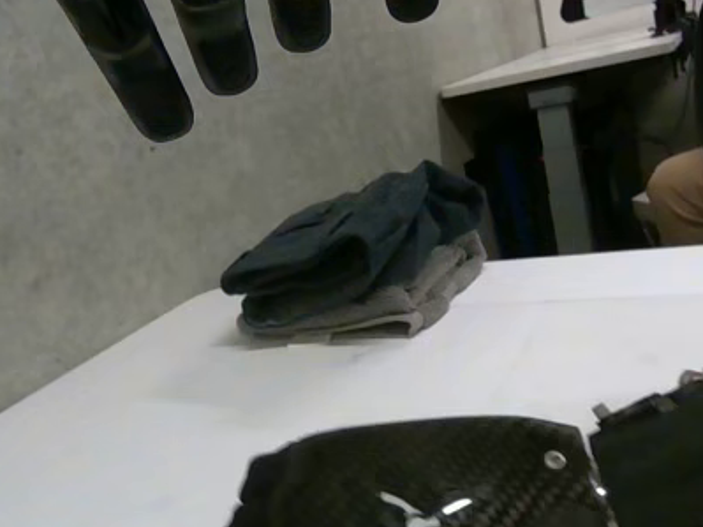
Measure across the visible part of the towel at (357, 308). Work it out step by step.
True size ≈ 23.6 cm
Opposite edges: (268, 336), (480, 272)
Apparent size = √((480 − 268)² + (336 − 272)²) = 221 px
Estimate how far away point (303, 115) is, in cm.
124.3
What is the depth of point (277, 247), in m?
0.692
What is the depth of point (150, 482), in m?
0.503
